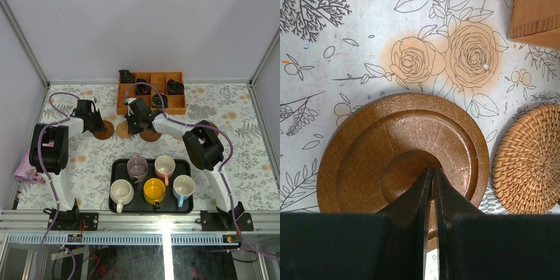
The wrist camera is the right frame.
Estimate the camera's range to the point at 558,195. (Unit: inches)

7.7 inches

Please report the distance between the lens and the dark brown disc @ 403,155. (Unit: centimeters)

13.8 centimeters

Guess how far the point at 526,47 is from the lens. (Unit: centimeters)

15.6 centimeters

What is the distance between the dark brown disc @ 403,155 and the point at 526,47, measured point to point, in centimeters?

11.5 centimeters

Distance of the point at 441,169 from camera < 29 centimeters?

yes

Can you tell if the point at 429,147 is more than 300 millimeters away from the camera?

no

